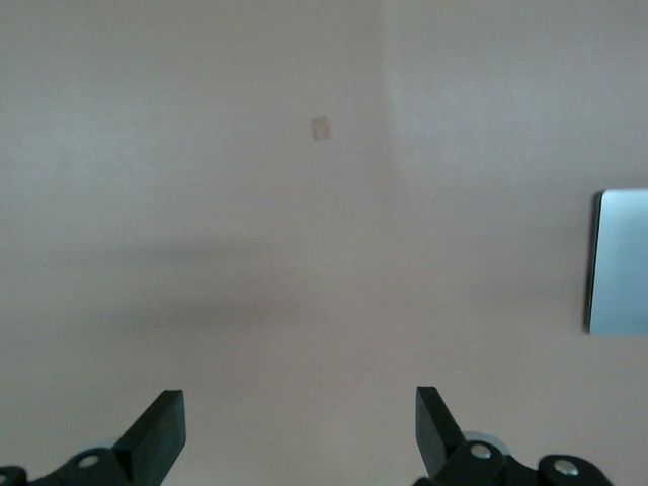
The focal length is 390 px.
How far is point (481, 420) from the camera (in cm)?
60.5
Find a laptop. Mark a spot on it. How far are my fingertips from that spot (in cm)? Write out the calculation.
Where the fingertips would meet: at (302, 395), depth ≈ 16.4 cm
Laptop: at (621, 261), depth ≈ 55.0 cm
Ahead = object depth - fingertip depth = 55.0 - 16.4 = 38.6 cm
Right of the fingertips ≈ 42.6 cm
Down from the fingertips ≈ -4.2 cm
Total distance = √(ahead² + right² + down²) = √(38.6² + 42.6² + (-4.2)²) = 57.6 cm
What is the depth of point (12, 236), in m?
0.57
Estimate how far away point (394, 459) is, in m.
0.62
